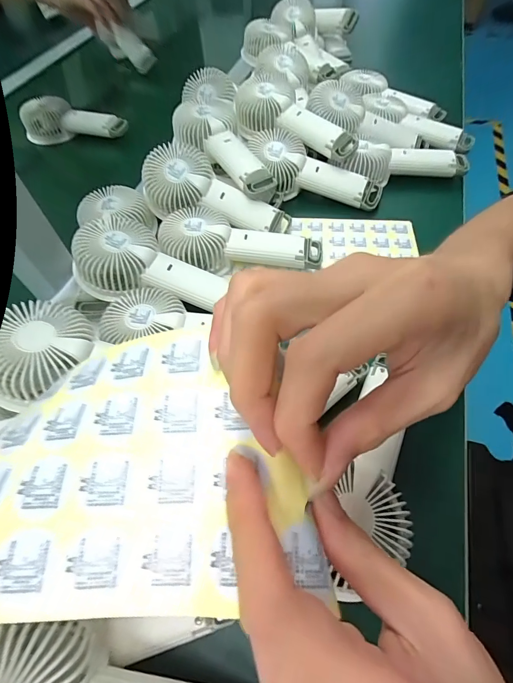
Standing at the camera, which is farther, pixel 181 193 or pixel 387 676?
pixel 181 193

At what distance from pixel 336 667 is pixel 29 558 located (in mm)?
107

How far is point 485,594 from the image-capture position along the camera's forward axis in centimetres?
28.6

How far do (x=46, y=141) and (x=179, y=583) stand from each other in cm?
69.4

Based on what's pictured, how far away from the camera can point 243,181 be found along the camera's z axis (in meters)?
0.394

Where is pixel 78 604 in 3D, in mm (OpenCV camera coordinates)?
(-61, 90, 117)

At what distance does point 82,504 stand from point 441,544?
25.1 cm

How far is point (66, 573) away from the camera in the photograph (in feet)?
0.394

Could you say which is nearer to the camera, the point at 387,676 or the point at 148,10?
the point at 387,676

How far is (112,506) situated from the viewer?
0.423ft

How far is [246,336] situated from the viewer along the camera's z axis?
115mm

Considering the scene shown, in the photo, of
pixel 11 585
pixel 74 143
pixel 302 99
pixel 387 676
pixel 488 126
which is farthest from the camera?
pixel 488 126

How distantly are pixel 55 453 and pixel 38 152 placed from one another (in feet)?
2.080

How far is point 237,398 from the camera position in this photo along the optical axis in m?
0.120

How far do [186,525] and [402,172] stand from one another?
496mm

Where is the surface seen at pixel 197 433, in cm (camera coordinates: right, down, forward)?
(-2.4, 3.8, 14.1)

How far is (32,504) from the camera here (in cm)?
13.0

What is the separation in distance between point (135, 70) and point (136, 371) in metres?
0.824

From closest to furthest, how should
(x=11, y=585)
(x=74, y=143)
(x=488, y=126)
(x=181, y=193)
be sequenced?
(x=11, y=585)
(x=181, y=193)
(x=74, y=143)
(x=488, y=126)

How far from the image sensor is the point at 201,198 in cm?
39.2

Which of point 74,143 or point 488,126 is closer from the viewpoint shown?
point 74,143

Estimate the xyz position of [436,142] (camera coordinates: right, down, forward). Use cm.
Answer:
(25.5, -28.3, 48.4)

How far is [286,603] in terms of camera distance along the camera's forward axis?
96mm
